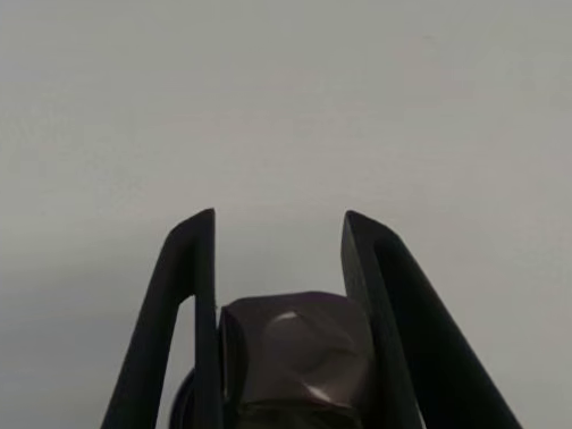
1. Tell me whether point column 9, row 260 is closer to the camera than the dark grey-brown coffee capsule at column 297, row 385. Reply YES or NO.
NO
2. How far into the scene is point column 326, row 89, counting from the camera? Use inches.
8.7
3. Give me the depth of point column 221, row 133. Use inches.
8.4
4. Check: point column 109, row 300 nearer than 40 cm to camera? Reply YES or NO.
YES
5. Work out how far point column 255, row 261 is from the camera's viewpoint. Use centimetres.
21.1
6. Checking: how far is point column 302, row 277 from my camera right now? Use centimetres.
21.3
